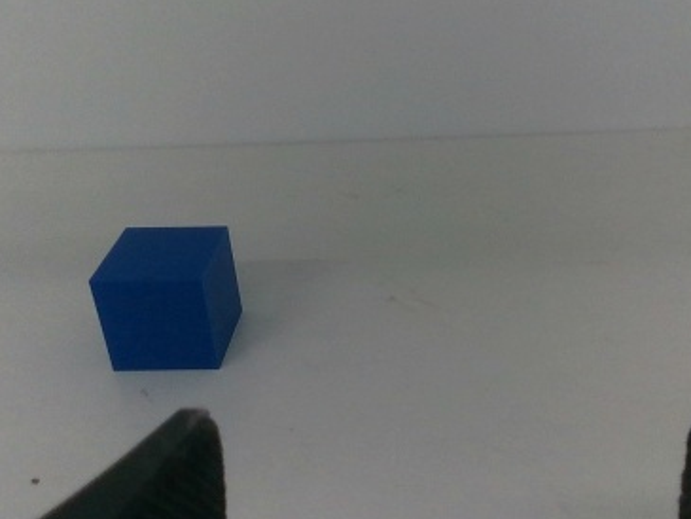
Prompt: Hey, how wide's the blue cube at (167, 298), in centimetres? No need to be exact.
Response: I'd estimate 7 cm.

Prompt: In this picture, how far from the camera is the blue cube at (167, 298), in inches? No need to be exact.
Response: 15 in, roughly.

